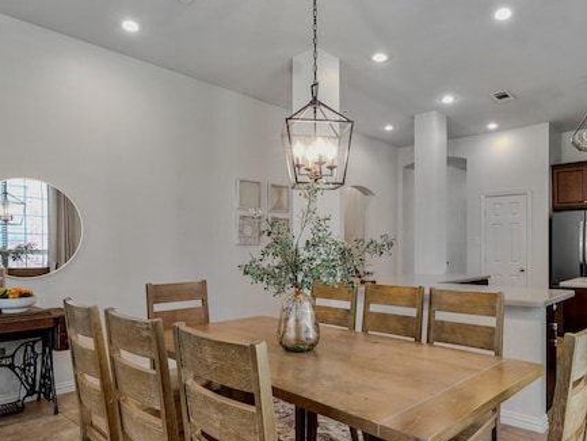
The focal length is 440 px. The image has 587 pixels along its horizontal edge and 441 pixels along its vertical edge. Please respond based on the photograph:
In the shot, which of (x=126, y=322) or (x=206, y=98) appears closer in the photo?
(x=126, y=322)

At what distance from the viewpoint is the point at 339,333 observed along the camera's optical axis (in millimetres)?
2262

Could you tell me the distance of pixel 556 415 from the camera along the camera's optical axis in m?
1.04

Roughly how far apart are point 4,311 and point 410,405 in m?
3.07

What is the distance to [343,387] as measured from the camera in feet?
4.58

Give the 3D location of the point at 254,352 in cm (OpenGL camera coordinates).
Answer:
(-9, -32, -104)

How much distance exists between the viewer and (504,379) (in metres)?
1.44

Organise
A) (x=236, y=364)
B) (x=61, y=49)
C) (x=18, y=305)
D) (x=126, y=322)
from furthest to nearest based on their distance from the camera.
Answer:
(x=61, y=49) → (x=18, y=305) → (x=126, y=322) → (x=236, y=364)

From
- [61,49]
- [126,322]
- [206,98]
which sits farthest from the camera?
[206,98]

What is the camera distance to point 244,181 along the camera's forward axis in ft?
16.4

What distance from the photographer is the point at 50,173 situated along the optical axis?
3734 mm

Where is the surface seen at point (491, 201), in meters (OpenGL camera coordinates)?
(3.00, 0.28, -6.45)

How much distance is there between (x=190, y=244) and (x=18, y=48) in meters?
2.10

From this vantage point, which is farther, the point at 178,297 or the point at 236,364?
the point at 178,297

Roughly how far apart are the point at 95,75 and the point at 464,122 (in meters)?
4.52

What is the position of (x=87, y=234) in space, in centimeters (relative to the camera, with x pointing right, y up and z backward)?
(-174, -12, -387)

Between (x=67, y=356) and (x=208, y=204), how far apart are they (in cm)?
189

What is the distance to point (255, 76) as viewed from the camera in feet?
14.8

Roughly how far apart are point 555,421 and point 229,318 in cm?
400

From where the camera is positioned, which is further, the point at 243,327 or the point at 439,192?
the point at 439,192

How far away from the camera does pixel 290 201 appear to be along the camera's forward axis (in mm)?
5508

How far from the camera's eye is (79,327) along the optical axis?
1.76m

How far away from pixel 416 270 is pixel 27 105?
14.1ft
